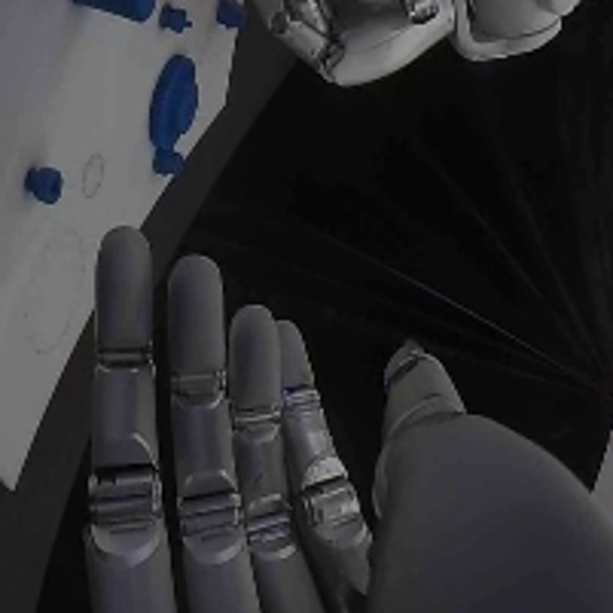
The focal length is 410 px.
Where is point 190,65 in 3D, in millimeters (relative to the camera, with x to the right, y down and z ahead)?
(-98, -156, 320)

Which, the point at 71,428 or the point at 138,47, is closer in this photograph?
the point at 138,47

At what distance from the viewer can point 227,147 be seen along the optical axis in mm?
583

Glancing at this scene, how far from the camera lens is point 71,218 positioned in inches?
9.58

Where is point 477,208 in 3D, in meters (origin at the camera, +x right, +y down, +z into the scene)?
(0.404, -0.202, 0.937)

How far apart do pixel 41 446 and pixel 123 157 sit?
17.5 centimetres

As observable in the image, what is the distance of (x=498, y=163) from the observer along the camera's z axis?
0.928 metres

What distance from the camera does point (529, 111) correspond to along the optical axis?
0.923 metres

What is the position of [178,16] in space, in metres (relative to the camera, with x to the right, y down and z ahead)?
(-0.094, -0.161, 0.266)

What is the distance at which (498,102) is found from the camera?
2.999ft

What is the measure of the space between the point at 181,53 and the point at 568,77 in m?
1.038

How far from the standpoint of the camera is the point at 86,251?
277mm

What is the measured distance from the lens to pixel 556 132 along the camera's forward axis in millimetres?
932

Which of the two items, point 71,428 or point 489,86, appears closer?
point 71,428

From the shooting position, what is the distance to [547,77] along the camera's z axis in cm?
90.9

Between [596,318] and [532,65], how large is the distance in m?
0.621

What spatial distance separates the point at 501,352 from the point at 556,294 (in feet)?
0.753

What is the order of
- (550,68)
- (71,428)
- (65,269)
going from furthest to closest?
(550,68) → (71,428) → (65,269)

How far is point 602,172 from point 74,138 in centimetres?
124.1

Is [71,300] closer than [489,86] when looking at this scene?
Yes

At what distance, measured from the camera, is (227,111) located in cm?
51.9

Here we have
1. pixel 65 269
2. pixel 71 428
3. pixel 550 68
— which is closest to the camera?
pixel 65 269

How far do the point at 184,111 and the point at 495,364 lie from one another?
0.872m
